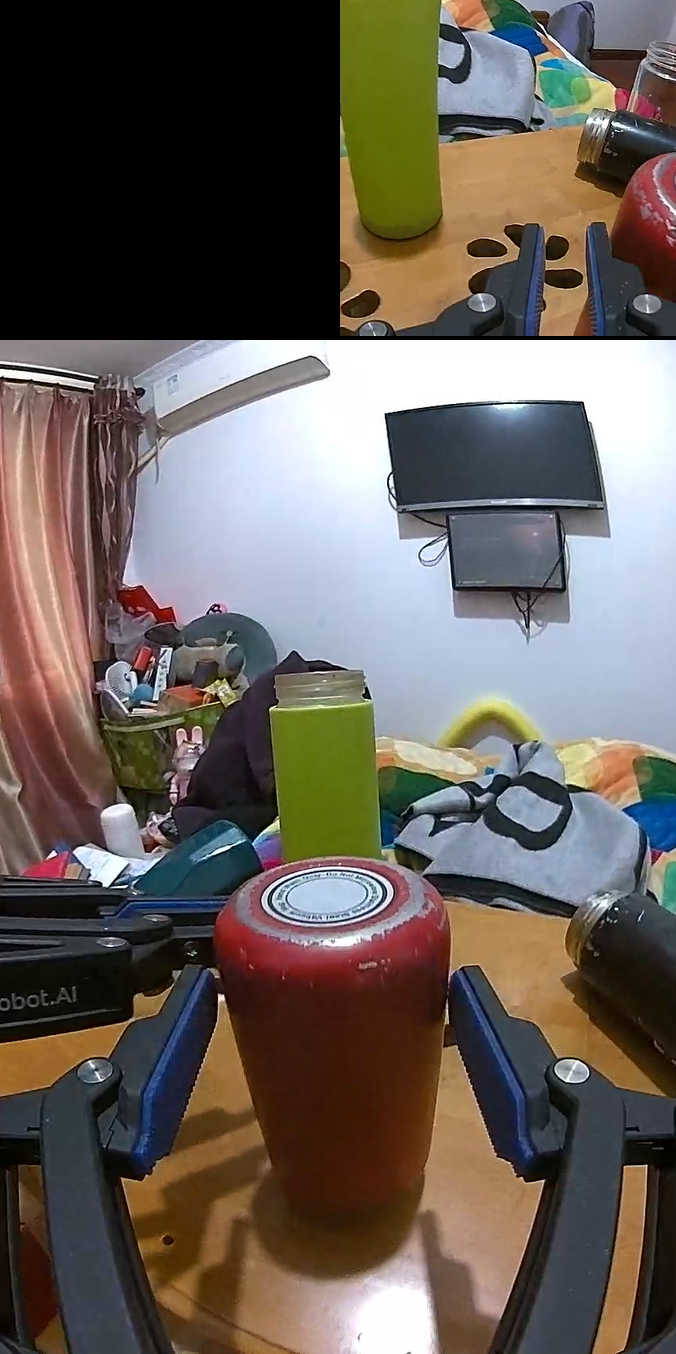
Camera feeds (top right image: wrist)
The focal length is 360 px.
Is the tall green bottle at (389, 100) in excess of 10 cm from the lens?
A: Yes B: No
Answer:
A
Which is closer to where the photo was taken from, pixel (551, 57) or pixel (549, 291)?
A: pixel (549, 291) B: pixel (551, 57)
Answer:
A
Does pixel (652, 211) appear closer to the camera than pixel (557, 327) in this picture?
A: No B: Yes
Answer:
B
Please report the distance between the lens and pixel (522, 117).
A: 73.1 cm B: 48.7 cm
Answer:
B
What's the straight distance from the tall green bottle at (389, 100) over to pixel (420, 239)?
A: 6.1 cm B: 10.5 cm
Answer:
B
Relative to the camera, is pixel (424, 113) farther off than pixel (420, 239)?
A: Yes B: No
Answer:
B
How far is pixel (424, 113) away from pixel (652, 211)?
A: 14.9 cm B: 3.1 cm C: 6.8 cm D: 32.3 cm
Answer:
A
